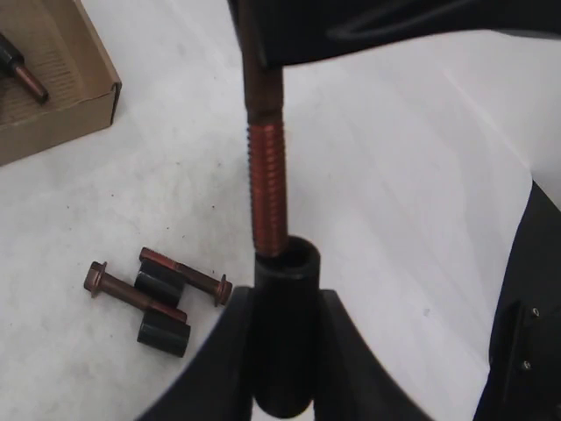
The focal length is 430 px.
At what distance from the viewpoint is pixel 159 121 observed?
345 mm

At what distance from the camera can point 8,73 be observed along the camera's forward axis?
0.294m

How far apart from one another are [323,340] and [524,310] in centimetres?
40.1

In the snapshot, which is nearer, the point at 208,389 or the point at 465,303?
the point at 208,389

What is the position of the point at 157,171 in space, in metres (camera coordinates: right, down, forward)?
(-0.092, -0.015, 0.323)

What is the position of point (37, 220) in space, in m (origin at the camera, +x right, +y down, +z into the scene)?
(-0.148, 0.017, 0.266)

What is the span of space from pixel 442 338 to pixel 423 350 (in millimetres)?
24

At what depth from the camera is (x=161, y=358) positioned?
0.260 metres

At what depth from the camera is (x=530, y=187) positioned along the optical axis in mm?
533

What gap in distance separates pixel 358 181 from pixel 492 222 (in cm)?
16.8

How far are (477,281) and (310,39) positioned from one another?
386 mm

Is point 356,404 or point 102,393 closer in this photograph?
point 356,404

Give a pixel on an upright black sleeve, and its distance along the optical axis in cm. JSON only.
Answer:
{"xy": [286, 338], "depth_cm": 10.2}

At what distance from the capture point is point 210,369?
0.082 metres

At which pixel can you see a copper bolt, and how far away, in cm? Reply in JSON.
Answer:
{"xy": [267, 193], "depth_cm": 9.4}

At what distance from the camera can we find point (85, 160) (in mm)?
298

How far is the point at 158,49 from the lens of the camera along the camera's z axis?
1.240 feet

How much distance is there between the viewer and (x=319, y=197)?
1.243 feet
